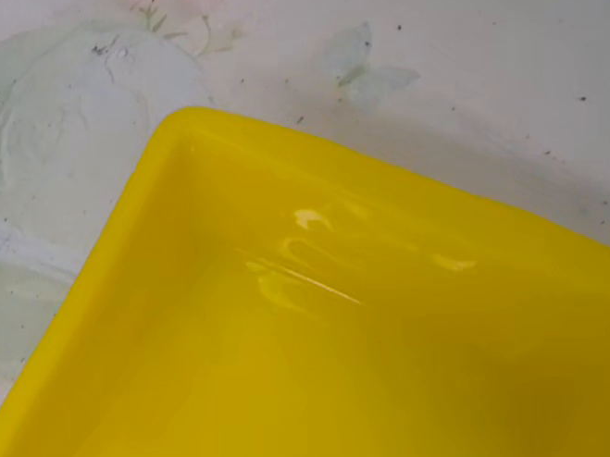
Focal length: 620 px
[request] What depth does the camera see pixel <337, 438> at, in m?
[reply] 0.26 m or so.
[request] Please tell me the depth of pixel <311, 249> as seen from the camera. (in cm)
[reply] Depth: 27 cm.
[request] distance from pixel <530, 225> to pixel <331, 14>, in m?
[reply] It's about 0.17 m.
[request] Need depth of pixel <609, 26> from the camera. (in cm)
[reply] I'd say 36 cm.
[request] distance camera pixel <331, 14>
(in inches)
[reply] The camera is 14 in from pixel <331, 14>.
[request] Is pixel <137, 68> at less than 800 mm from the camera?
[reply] yep
